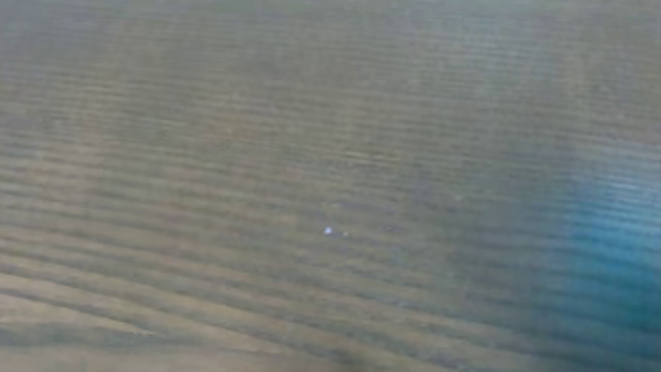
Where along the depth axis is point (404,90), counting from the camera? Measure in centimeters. 25.3 centimeters
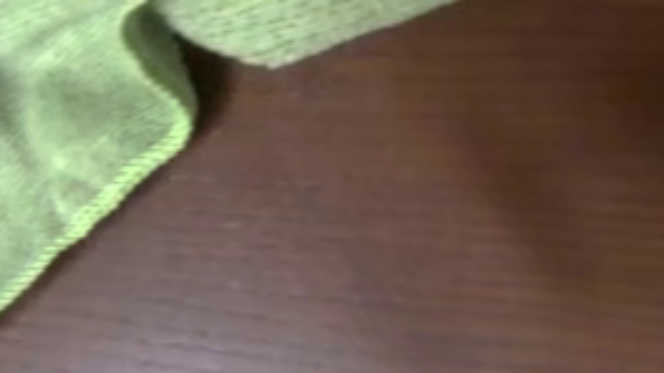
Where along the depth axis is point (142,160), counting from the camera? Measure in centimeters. 20.3 centimeters
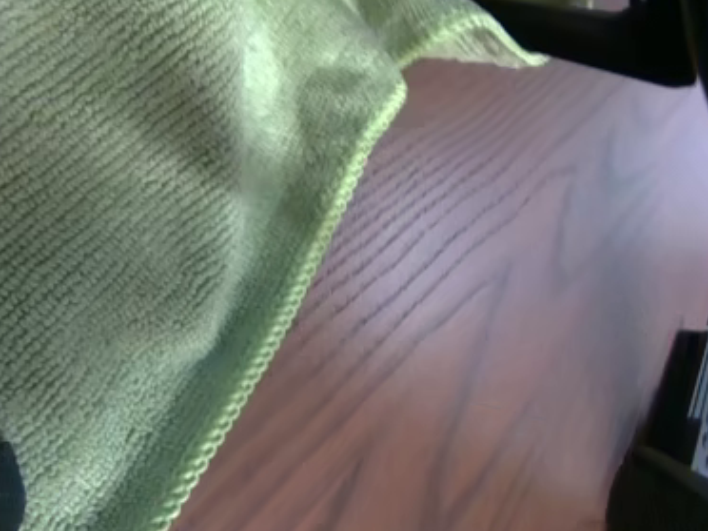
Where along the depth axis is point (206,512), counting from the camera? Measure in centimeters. 13.0 centimeters
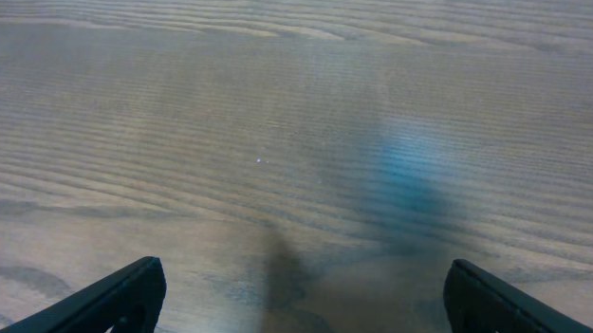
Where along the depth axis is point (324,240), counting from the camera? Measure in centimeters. 18.8 centimeters
